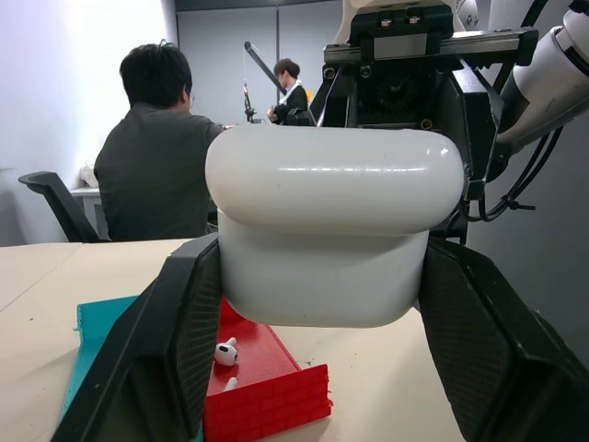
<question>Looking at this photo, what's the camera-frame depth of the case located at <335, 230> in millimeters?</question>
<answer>77</answer>
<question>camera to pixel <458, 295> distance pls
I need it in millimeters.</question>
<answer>72</answer>
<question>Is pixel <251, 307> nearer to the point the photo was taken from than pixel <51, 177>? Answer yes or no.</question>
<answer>yes</answer>
